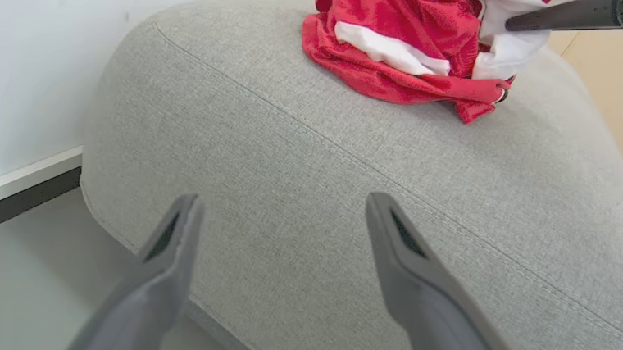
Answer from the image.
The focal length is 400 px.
point-to-point distance the clothing @ (x=406, y=8)–the seat @ (x=282, y=130) ... 14 cm
point-to-point distance the spot at (x=0, y=155)–the spot at (x=275, y=175) ... 36 cm
point-to-point distance the spot at (x=621, y=229)–the spot at (x=482, y=61) ... 17 cm
point-to-point distance the spot at (x=588, y=178)–the spot at (x=6, y=341) ... 59 cm
the clothing @ (x=406, y=8) z distance from camera ... 32 cm
the seat @ (x=282, y=130) distance from viewpoint ... 31 cm
